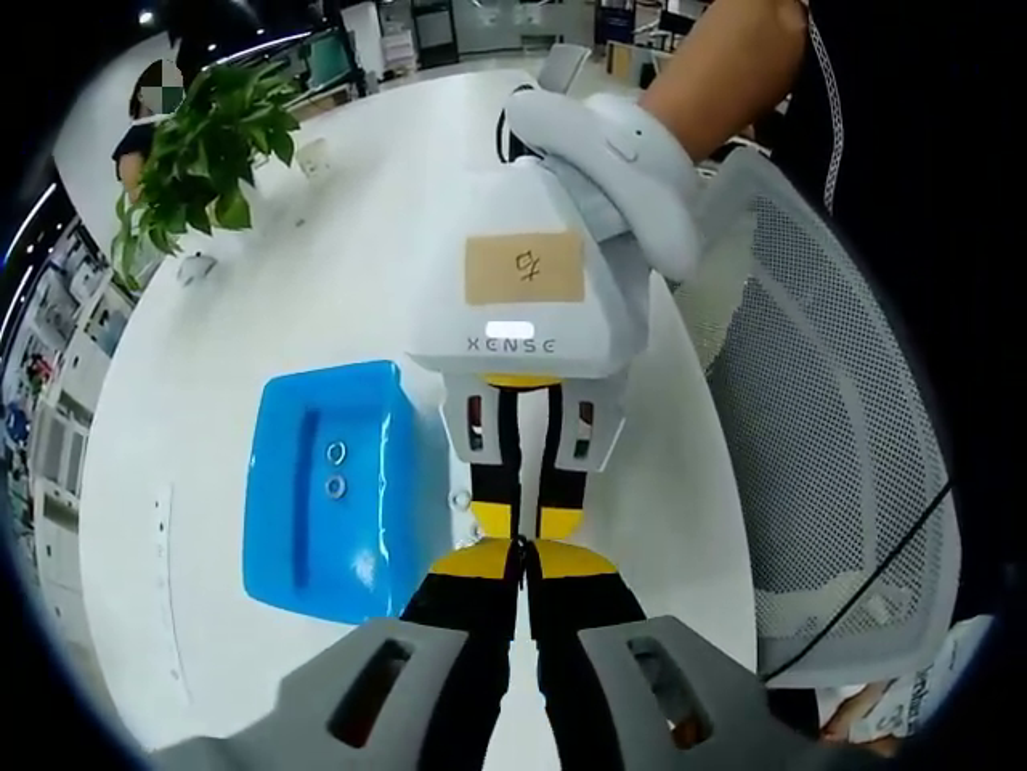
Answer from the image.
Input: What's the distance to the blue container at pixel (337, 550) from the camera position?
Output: The camera is 20.0 centimetres from the blue container at pixel (337, 550).
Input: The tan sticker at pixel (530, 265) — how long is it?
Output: It measures roughly 2.5 centimetres.
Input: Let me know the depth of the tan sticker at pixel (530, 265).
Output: Roughly 6.8 centimetres.
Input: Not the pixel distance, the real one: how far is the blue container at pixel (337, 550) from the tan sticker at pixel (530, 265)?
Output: Just about 23.8 centimetres.
